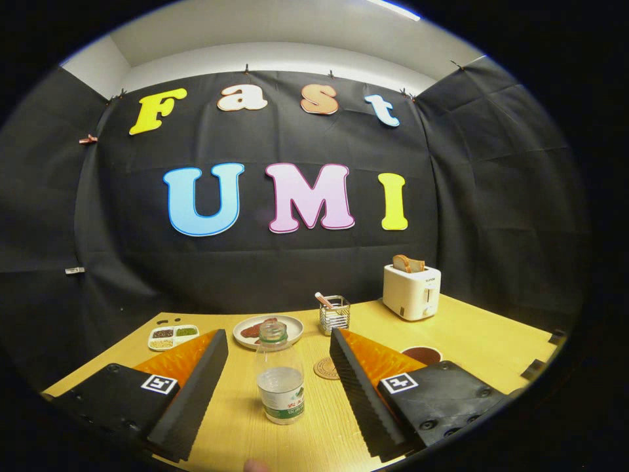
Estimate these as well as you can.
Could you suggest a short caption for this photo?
Gripper reaching toward a bottle on a table
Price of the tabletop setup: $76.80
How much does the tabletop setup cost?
The tabletop setup costs $76.80.
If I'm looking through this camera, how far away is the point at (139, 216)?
61.4 cm.
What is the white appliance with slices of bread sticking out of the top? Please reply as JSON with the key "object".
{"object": "toaster"}
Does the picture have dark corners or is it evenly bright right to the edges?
Dark corners, from a fisheye lens
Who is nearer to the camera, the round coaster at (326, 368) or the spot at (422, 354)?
The spot at (422, 354).
